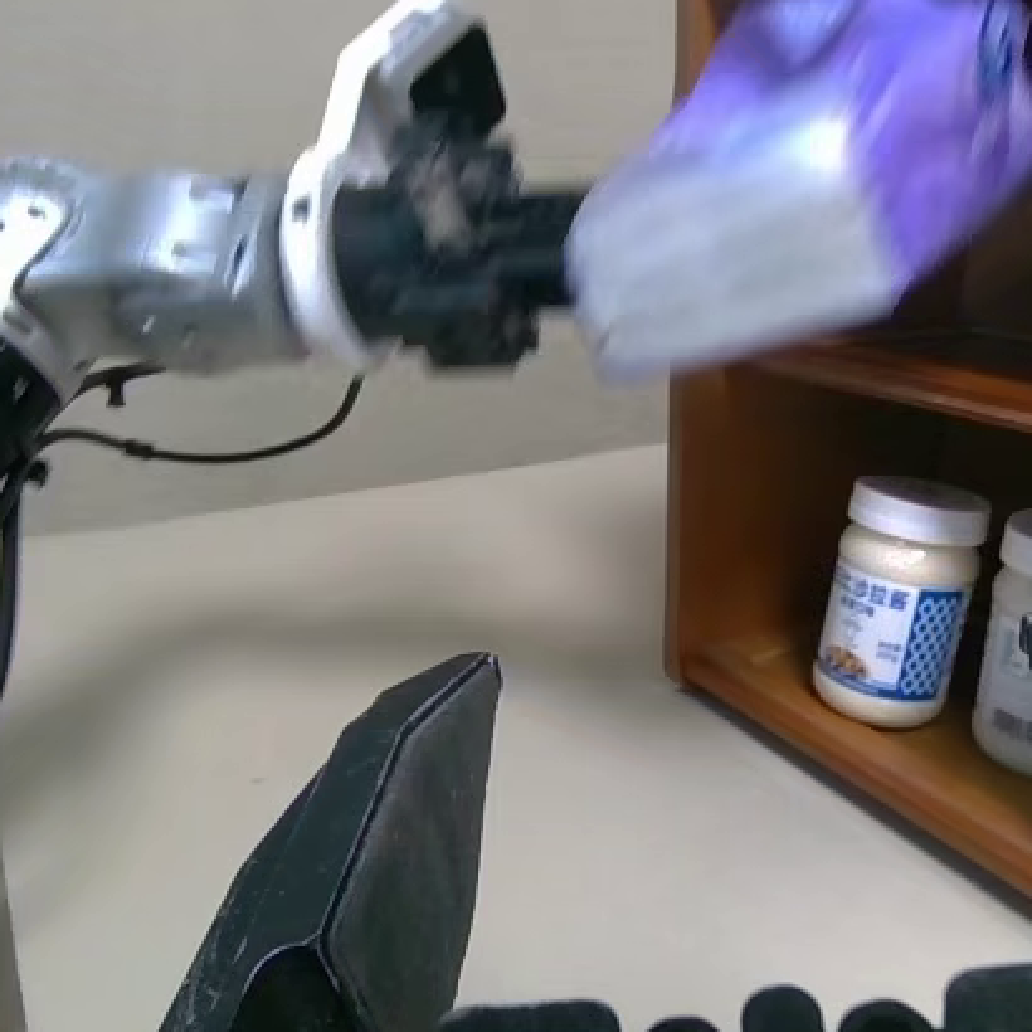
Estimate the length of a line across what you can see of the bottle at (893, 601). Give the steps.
Actual size ≈ 5.0 cm
Endpoints: (834, 587), (961, 617)
Apparent size = √((961 − 834)² + (617 − 587)²) = 130 px
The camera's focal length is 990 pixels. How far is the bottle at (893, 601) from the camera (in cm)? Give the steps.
Distance from the camera = focal length × actual size / apparent size = 990 × 5.0 / 130 = 38.1 cm
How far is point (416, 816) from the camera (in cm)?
8.2
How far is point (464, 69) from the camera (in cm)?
29.3
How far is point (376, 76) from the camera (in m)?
0.272
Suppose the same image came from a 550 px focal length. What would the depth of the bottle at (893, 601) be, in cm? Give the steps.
Distance from the camera = focal length × actual size / apparent size = 550 × 5.0 / 130 = 21.2 cm
